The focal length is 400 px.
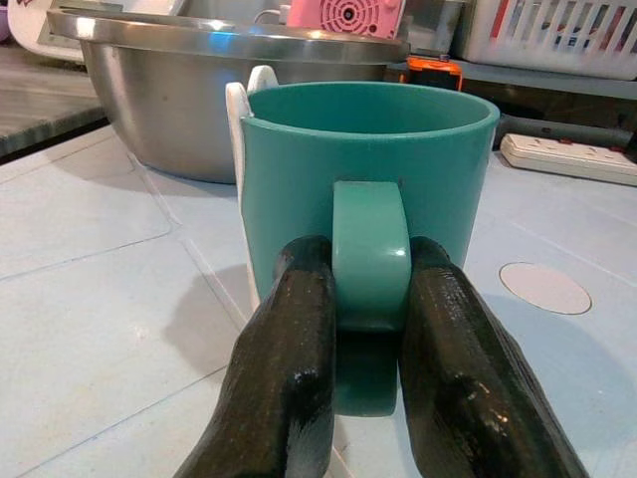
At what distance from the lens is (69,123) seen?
1.327 feet

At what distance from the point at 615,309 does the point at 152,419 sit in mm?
219

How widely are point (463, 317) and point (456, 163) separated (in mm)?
50

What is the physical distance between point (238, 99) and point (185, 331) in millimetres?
96

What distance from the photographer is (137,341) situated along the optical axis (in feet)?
0.500

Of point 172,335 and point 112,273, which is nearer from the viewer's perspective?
point 172,335

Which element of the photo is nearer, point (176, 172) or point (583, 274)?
point (583, 274)

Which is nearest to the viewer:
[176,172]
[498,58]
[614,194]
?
[176,172]

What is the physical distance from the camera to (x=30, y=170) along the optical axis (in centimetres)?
28.3

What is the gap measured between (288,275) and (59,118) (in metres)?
0.422

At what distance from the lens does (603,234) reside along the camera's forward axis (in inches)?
11.21

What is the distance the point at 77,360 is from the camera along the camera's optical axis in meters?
0.142

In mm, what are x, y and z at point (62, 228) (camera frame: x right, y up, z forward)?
(-139, 2, 219)

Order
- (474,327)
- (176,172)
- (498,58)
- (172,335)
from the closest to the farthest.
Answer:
(474,327) < (172,335) < (176,172) < (498,58)

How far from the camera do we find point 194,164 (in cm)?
28.4

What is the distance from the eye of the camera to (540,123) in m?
0.439

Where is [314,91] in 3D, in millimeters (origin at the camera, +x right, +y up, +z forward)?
(-2, 58, 166)

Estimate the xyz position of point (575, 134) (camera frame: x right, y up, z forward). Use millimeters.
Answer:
(279, 106, 434)

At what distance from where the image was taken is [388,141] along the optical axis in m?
0.089

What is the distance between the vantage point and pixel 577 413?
144mm

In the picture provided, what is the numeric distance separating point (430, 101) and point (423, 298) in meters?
0.114

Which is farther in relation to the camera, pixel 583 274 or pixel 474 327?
pixel 583 274

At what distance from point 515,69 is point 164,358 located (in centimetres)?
51.6
